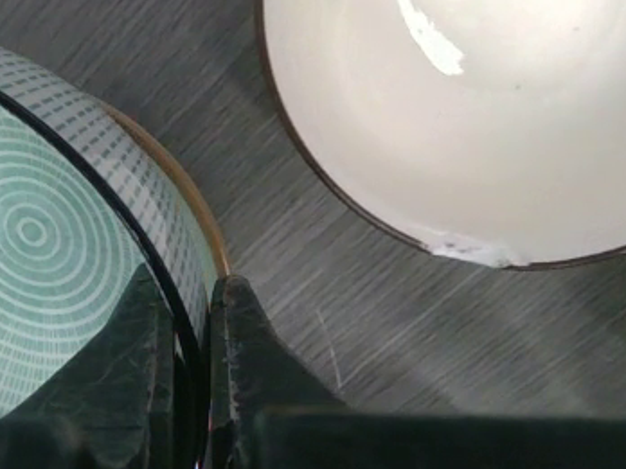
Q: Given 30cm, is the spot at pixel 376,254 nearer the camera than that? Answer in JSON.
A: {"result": true}
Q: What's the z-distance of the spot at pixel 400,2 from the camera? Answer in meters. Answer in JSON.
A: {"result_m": 0.211}
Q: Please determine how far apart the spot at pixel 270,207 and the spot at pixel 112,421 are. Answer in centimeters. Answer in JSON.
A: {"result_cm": 16.6}
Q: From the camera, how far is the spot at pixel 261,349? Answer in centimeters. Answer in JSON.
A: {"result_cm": 10.4}
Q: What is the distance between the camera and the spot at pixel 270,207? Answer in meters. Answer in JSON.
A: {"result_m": 0.241}
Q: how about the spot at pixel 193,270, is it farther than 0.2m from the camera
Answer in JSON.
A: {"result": false}
